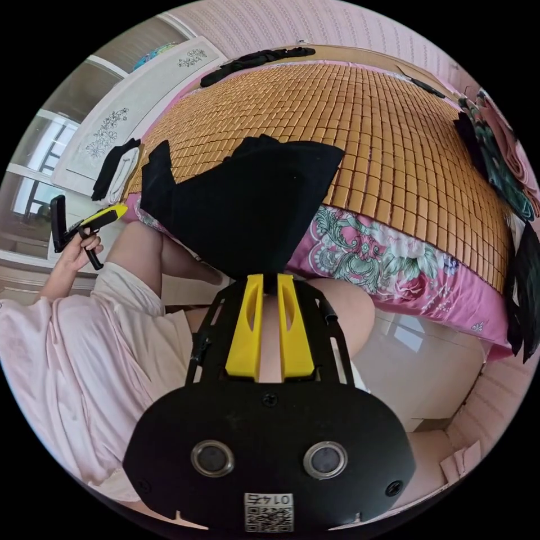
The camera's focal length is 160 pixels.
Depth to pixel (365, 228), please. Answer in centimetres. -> 18 centimetres
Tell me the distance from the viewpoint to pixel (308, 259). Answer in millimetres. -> 218 millimetres
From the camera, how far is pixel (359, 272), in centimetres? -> 19 centimetres
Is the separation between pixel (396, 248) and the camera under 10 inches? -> Yes
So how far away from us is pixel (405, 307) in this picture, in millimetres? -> 187 millimetres
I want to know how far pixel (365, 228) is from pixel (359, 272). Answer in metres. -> 0.06 metres
